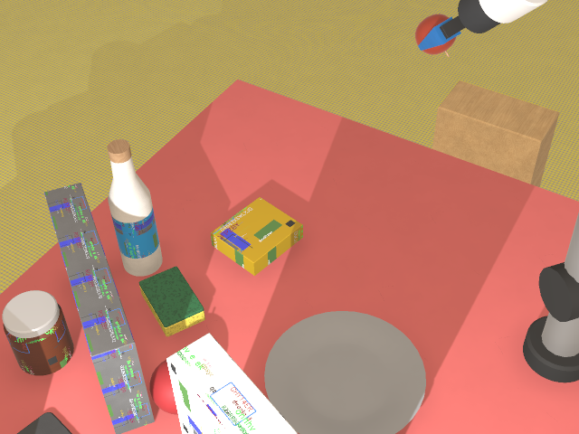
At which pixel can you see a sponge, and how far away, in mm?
(172, 301), 1180 mm

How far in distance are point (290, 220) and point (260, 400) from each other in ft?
1.791

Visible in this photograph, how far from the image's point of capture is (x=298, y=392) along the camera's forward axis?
3.594ft

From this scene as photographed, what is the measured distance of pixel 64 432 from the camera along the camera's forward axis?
105.7cm

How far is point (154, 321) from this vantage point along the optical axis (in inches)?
46.90

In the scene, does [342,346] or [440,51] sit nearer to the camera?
[342,346]

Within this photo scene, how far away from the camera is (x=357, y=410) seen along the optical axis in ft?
3.535

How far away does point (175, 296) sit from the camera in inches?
46.75

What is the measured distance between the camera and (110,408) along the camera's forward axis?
3.340 ft

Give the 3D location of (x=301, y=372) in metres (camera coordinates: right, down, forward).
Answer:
(0.017, 0.210, 1.120)

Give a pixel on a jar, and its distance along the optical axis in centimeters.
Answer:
(37,333), 106.5 centimeters

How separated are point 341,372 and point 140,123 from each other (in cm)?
208.2

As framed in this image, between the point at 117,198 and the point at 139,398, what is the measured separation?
0.284 m

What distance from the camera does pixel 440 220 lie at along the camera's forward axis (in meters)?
1.325

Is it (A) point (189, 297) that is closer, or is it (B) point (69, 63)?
(A) point (189, 297)

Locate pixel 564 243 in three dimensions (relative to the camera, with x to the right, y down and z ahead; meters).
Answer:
(0.426, 0.041, 1.284)

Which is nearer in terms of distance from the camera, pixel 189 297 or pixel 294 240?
pixel 189 297

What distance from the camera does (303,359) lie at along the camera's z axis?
3.719 feet

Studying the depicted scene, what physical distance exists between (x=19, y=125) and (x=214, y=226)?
1.952 metres
